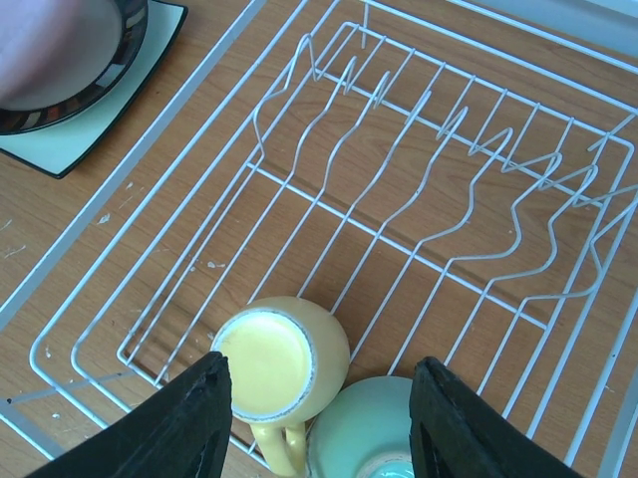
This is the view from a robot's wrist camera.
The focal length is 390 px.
- What's the range from the camera to the spot at pixel <449, 266>?
[1] 31.5 centimetres [2] 45.4 centimetres
- 1
- Estimate depth: the spot at pixel <304, 135>.
[1] 36.2 centimetres [2] 63.1 centimetres [3] 110.0 centimetres
- 1
- Between the spot at pixel <521, 369> and the spot at pixel <400, 86>, which is at greater depth?
[1] the spot at pixel <521, 369> [2] the spot at pixel <400, 86>
- 2
- Let me know the depth of the spot at pixel <52, 15>.
[1] 26.1 centimetres [2] 39.2 centimetres [3] 58.9 centimetres [4] 88.5 centimetres
- 2
